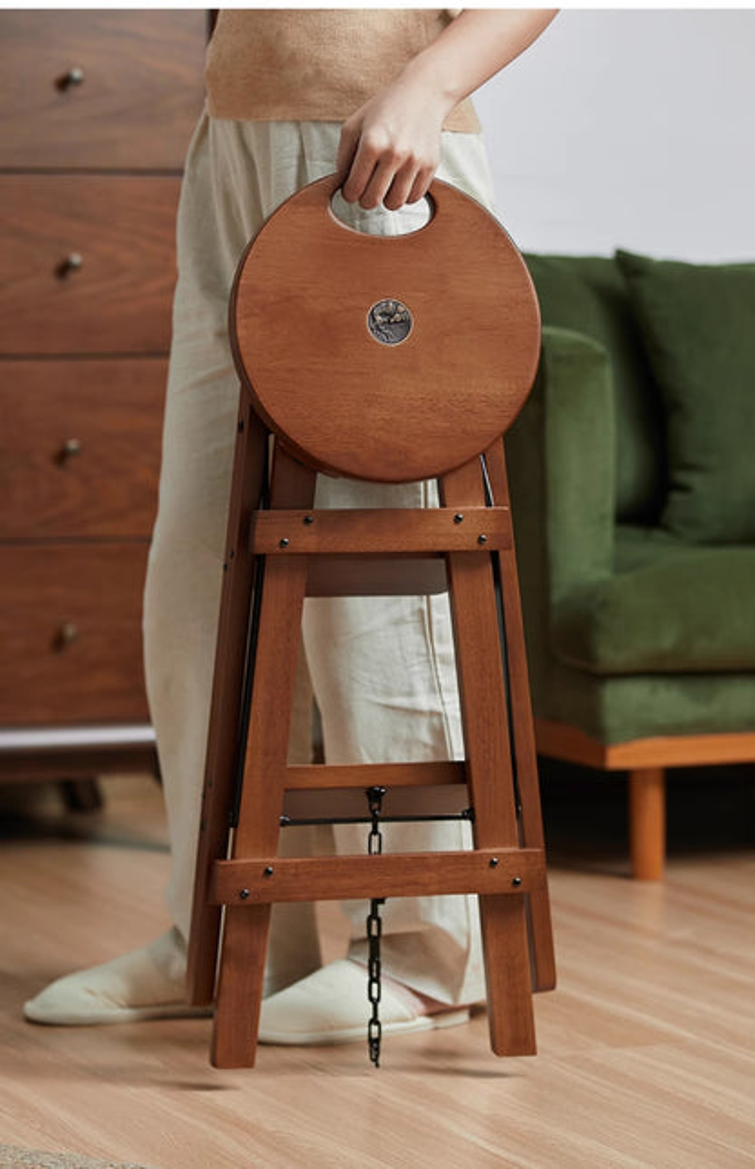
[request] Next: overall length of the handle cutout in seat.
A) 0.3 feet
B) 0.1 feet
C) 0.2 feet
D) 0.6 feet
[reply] A
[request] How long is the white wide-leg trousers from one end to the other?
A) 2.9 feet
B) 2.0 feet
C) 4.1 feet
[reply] A
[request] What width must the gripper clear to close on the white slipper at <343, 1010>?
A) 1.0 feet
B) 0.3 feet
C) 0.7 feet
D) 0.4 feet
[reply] B
